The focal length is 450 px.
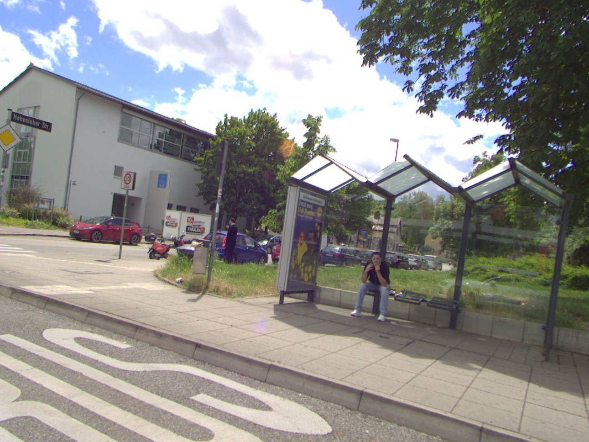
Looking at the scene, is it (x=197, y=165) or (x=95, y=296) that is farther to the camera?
(x=197, y=165)

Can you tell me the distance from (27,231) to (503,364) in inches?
984

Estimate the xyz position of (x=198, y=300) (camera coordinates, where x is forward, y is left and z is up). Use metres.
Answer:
(8.31, 1.82, -1.44)

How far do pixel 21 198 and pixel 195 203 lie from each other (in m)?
20.2

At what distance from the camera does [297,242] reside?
30.0 ft

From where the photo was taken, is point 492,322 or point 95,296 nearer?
point 95,296

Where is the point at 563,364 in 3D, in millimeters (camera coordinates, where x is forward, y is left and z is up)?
(6816, -3900, -2013)

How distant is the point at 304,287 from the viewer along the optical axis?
378 inches

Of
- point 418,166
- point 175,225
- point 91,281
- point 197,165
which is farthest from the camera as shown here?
point 197,165

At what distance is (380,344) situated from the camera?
642cm

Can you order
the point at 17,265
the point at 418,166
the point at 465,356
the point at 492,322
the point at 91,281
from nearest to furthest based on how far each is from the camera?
the point at 465,356
the point at 418,166
the point at 492,322
the point at 91,281
the point at 17,265

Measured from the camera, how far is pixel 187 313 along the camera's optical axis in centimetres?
672

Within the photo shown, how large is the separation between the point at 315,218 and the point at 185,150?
38.1 metres

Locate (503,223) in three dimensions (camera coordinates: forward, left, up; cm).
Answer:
(3290, -1451, -21)

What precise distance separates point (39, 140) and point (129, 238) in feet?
62.1

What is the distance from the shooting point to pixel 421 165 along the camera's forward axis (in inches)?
292

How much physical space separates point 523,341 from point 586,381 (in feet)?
7.72

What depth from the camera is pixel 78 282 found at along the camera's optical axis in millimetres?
8629

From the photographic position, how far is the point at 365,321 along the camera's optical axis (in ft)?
27.3

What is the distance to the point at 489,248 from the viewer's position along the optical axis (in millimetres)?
33363

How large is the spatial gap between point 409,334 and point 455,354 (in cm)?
119

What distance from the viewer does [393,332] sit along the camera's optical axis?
24.7ft

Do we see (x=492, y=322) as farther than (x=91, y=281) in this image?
No
